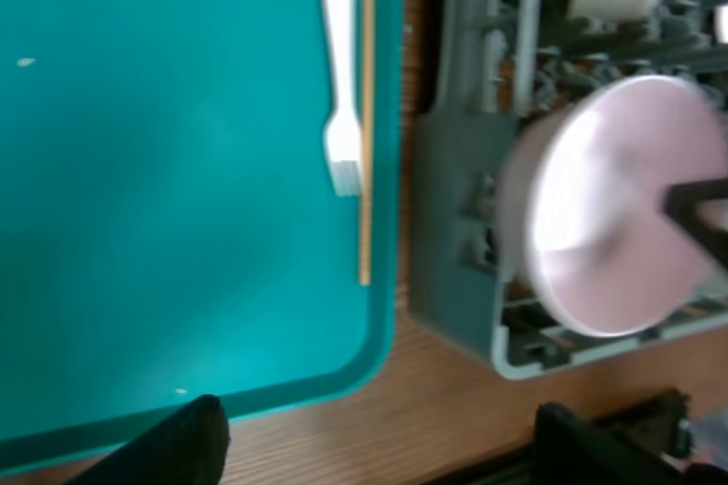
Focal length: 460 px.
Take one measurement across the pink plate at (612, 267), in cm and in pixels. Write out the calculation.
Physical size ≈ 12.9 cm
Edges: (580, 333), (634, 79)
Apparent size = sqrt((634 - 580)^2 + (333 - 79)^2) = 260 px
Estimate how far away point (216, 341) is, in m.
0.309
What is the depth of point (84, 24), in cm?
23.9
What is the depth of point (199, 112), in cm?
27.2
